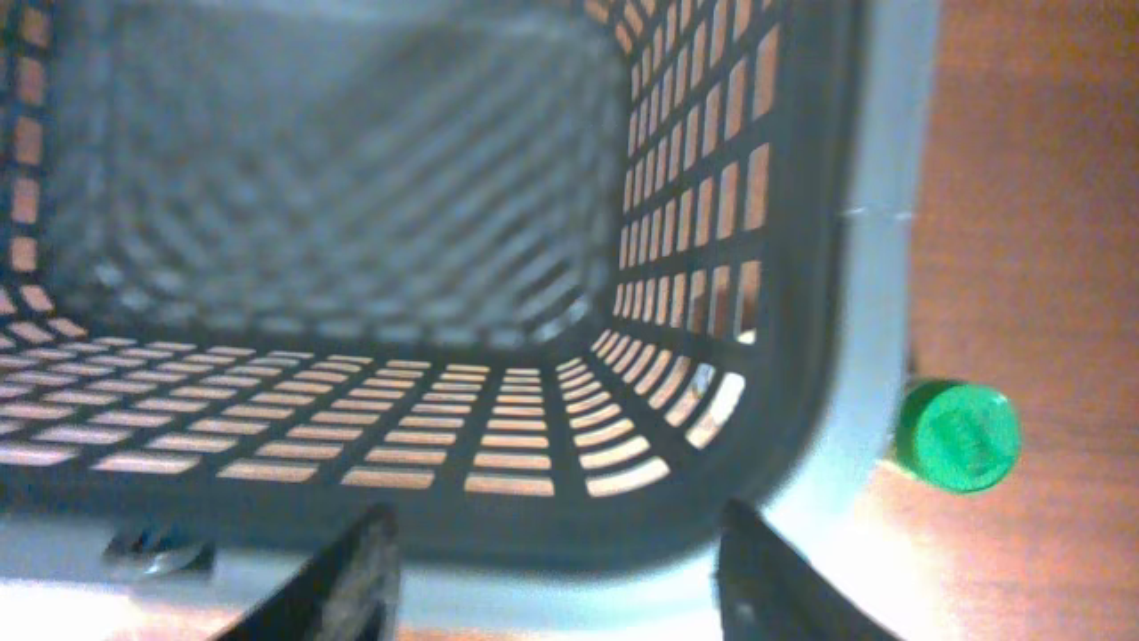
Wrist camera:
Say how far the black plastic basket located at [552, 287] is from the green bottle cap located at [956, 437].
260 mm
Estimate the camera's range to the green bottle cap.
339 mm
